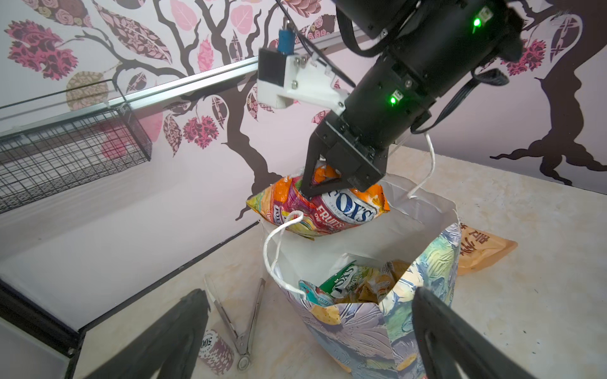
The spot at column 377, row 119 is how far from the camera, in cm? Digits only.
=> 16.8
What distance is the spot at column 441, row 48 from the camera at, in cm? Digits only.
=> 13.5
I need to know: is the spot at column 166, row 320 nearer the camera than the spot at column 459, row 68 is? (Y/N)
=> Y
I need the actual distance from the spot at column 166, row 320 to the spot at column 372, row 143, not the on-screen one. Report lengths in cm. Digits only.
=> 16.7
In three-dimensional space, how far apart are the spot at column 434, row 286 and the spot at column 377, row 119, in cm? Digits only.
=> 14.8
